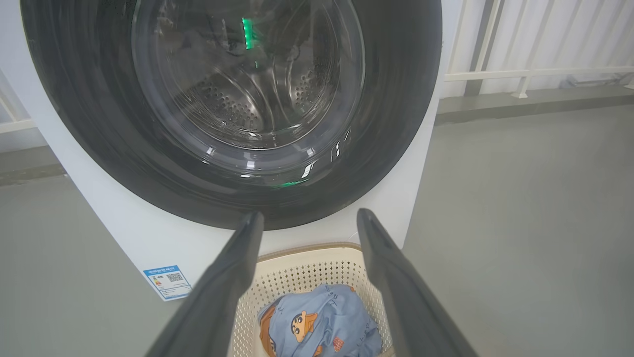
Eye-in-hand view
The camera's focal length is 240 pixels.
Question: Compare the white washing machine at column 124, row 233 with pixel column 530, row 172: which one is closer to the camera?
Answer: the white washing machine at column 124, row 233

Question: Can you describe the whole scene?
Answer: A white front-loading washing machine with a dark round door stands on a plain grey floor, with white railings behind it. In front of it is a cream basket holding a blue garment with orange designs. Two dark gripper fingers reach in from the bottom of the view.

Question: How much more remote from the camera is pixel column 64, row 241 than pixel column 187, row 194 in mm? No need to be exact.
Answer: approx. 330 mm

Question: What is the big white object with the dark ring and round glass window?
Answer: It is a front-loading washing machine.

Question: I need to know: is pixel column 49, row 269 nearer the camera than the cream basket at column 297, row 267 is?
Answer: no

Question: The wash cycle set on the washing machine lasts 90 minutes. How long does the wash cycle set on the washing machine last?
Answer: The wash cycle lasts 90 minutes.

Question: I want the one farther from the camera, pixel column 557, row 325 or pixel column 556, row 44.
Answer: pixel column 556, row 44

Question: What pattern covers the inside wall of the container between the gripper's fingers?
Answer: It is covered with rows of small round holes.

